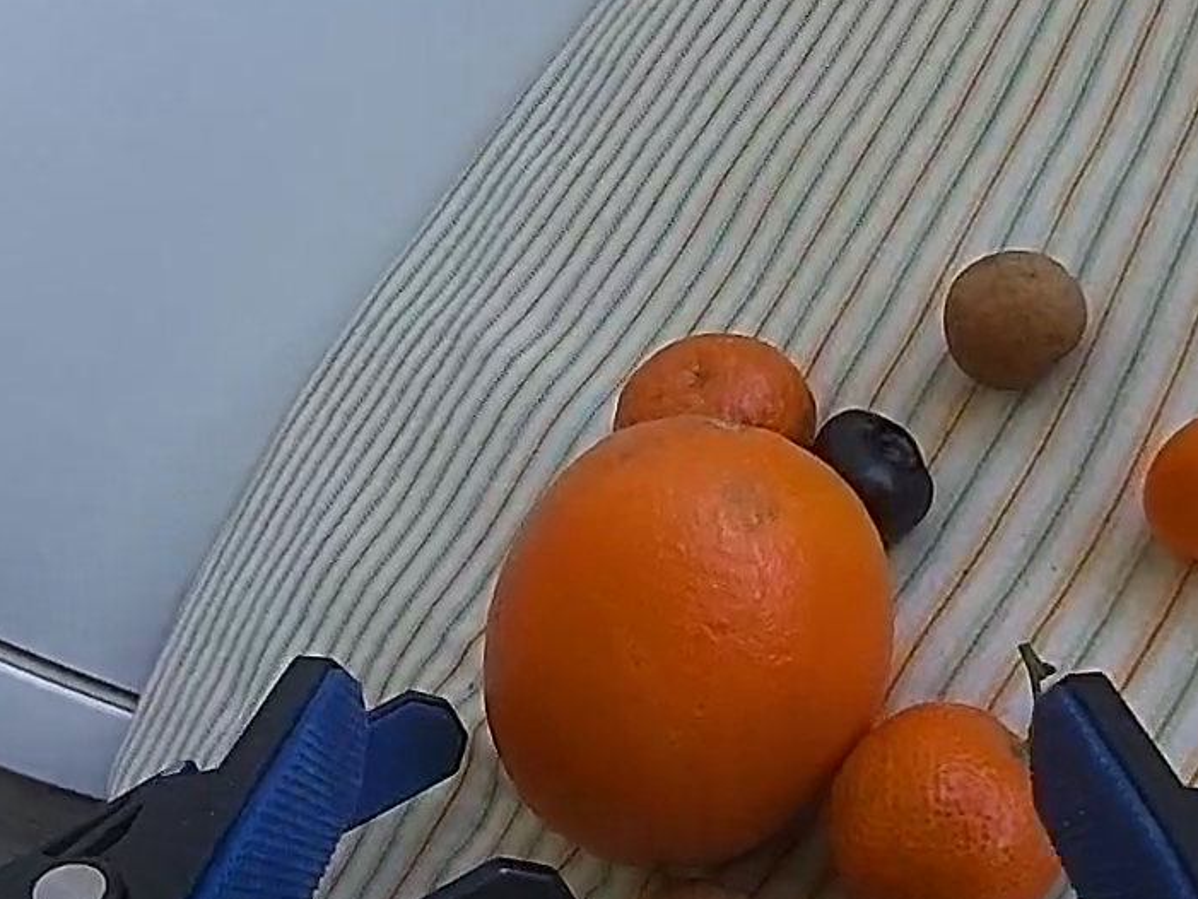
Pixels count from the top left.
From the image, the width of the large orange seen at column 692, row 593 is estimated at 2.3 inches.
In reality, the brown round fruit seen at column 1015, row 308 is 1.0 inches wide.
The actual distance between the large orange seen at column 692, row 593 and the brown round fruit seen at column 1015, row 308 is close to 3.2 inches.
